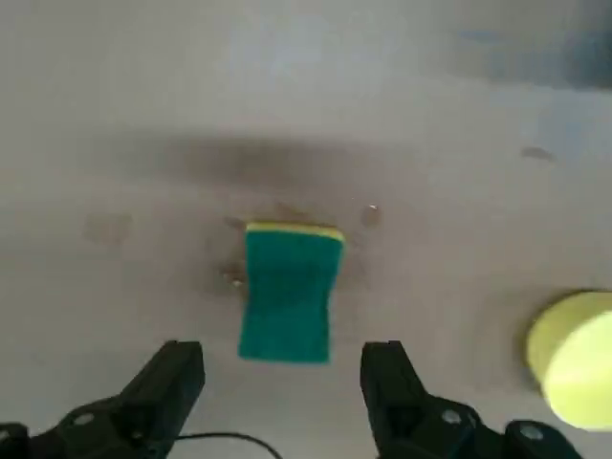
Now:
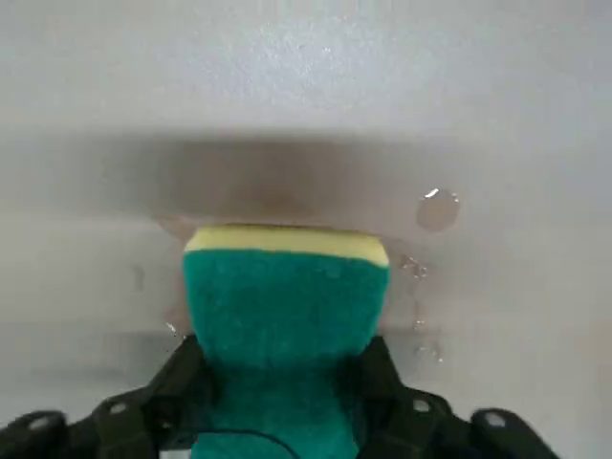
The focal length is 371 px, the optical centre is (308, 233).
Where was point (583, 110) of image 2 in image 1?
[444, 169]
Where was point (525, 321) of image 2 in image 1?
[419, 279]
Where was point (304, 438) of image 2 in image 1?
[296, 328]
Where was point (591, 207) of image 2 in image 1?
[451, 217]
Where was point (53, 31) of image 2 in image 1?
[181, 122]
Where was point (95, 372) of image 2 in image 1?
[180, 298]
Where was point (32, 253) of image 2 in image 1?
[155, 231]
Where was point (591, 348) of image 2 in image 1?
[456, 295]
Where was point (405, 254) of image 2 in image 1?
[353, 239]
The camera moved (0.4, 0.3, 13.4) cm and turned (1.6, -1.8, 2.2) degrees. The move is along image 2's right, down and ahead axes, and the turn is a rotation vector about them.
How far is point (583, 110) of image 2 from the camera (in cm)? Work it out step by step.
Match in image 1: (444, 169)
Lens distortion: small
With the camera's turn undone = (444, 169) rotated by (-1.6, 1.8, -2.2) degrees = (454, 173)
Disparity in x = 454 - 583 = -129 px
Pixels from centre = 454 - 308 = 146 px
Depth = (focal length * move right - pixels from centre * move ahead) / disparity = (371 * 0.4 - 146 * 13.4) / (-129) = (148.4 - 1956.4) / (-129) = -1808 / (-129) = 14.0 cm
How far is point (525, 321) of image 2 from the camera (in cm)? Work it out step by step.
Match in image 1: (419, 279)
Lens distortion: small
With the camera's turn undone = (419, 279) rotated by (-1.6, 1.8, -2.2) degrees = (434, 285)
Disparity in x = 434 - 525 = -91 px
Pixels from centre = 434 - 308 = 126 px
Depth = (focal length * move right - pixels from centre * move ahead) / disparity = (371 * 0.4 - 126 * 13.4) / (-91) = (148.4 - 1688.4) / (-91) = -1540 / (-91) = 16.9 cm
